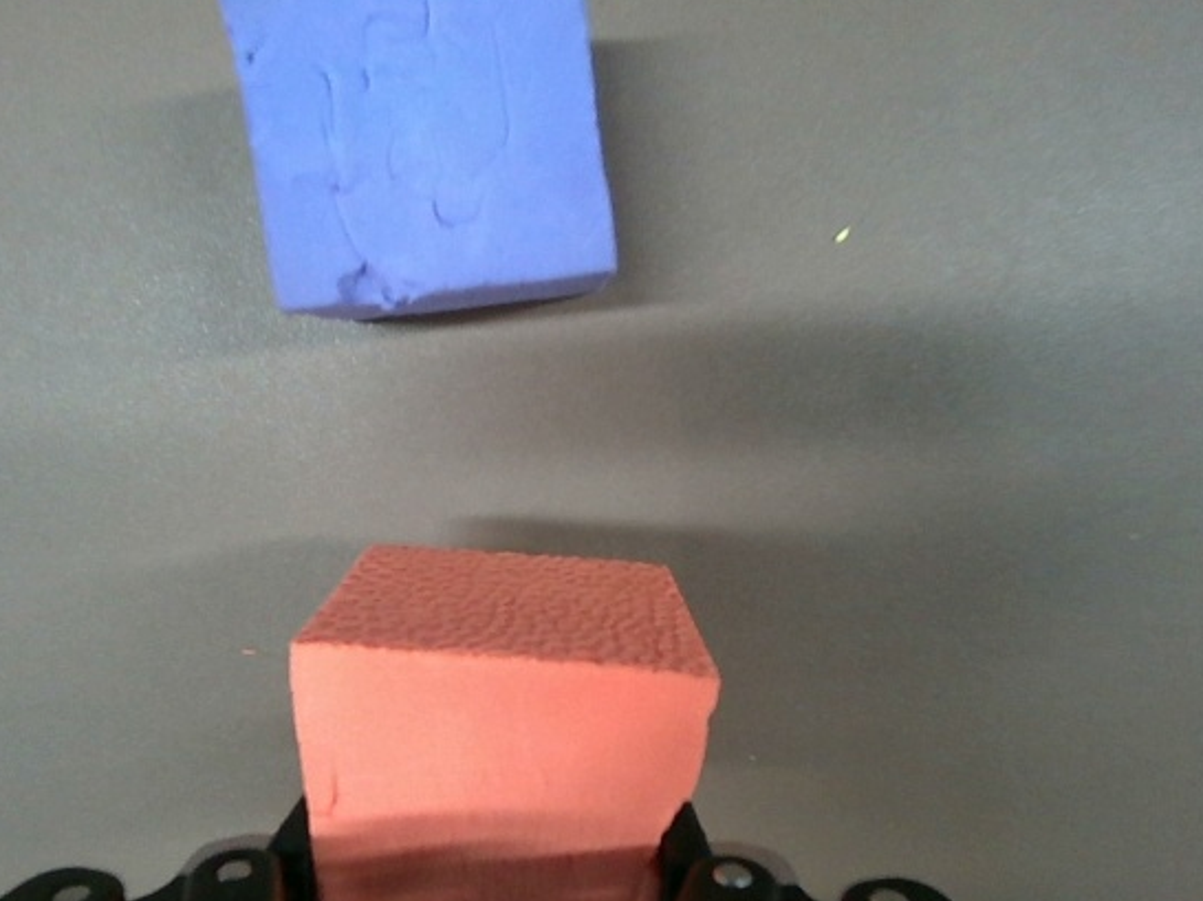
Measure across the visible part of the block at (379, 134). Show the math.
Real span ~ 5.9 cm
Edges: (251, 150), (594, 108)
Span in pixels = sqrt((594 - 251)**2 + (150 - 108)**2) = 346 px
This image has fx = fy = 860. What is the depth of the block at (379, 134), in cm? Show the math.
Distance = focal length * real span / span in pixels = 860 * 5.9 / 346 = 14.7 cm
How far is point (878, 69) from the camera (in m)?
0.198
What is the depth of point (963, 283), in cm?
20.7
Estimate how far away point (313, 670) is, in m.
0.118
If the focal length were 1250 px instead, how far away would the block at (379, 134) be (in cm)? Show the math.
Distance = focal length * real span / span in pixels = 1250 * 5.9 / 346 = 21.3 cm
